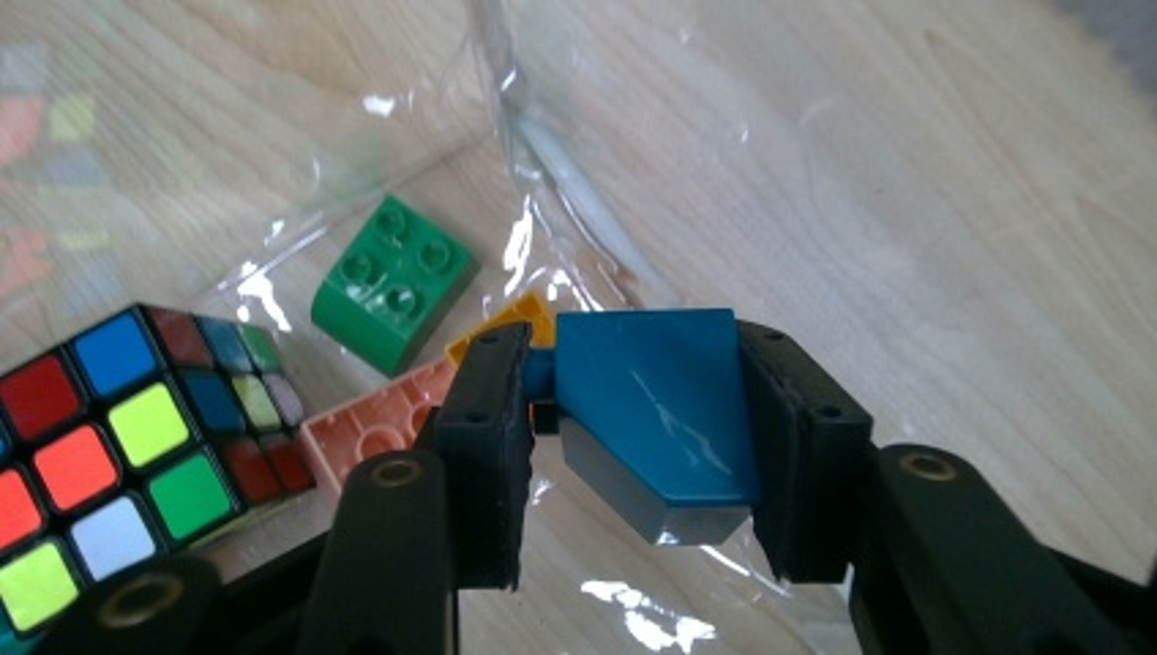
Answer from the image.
**Question:** Adding atmospheric haze in post, where far objects fade toward gray, which of the blue block at (648, 375) or the yellow block at (519, 307) would fade more toward gray?
**Answer:** the yellow block

**Question:** In a left-right mirrored copy of the photo, which side of the teal toy block at (402, 271) is the blue block at (648, 375) on, left or right?
**Answer:** left

**Question:** Turn the image a quarter turn anticlockwise: which of the blue block at (648, 375) or the teal toy block at (402, 271) is then nearer the left-hand edge?
**Answer:** the teal toy block

**Question:** A pointer held at the blue block at (648, 375) should indicate the teal toy block at (402, 271). Which way in the image does it aim horizontally, left or right?
**Answer:** left

**Question:** Tearing strips off a print of this image starting at its top, which of the teal toy block at (402, 271) or the blue block at (648, 375) is torn away first?
**Answer:** the teal toy block

**Question:** With one ping from a sonar on the camera, would it pick up the echo off the teal toy block at (402, 271) before the one off the blue block at (648, 375)?
**Answer:** no

